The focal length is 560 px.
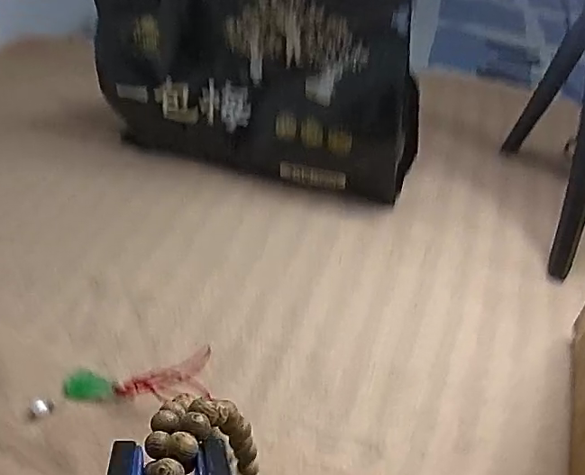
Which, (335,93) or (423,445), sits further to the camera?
(335,93)

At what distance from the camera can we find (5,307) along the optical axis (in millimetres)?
316

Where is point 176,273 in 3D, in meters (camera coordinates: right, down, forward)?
(-0.071, 0.022, 0.333)

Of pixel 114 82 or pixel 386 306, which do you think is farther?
pixel 114 82

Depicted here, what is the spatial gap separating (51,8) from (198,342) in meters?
0.576

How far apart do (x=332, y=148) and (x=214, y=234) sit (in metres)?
0.095

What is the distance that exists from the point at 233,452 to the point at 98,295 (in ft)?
0.743

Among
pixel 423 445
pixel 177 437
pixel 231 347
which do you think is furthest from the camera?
pixel 231 347

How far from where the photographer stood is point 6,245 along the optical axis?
357mm

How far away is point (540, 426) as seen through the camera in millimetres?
253

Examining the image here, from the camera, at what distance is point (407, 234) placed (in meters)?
0.353

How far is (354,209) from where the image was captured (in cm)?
37.0

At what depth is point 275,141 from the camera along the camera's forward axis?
37.5 cm

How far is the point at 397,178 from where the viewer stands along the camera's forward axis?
0.361 m

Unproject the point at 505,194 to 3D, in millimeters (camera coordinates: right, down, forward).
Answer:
(156, -35, 384)

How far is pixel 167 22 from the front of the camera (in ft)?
1.193

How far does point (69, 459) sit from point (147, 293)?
0.368 feet

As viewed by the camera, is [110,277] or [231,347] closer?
[231,347]

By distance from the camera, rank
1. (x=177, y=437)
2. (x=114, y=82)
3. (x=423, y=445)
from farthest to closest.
(x=114, y=82) → (x=423, y=445) → (x=177, y=437)

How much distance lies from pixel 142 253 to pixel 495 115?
319mm

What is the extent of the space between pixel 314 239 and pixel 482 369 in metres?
0.132

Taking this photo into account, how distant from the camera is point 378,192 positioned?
0.367 meters

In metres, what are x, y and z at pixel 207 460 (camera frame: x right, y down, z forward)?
(-0.016, 0.045, 0.104)
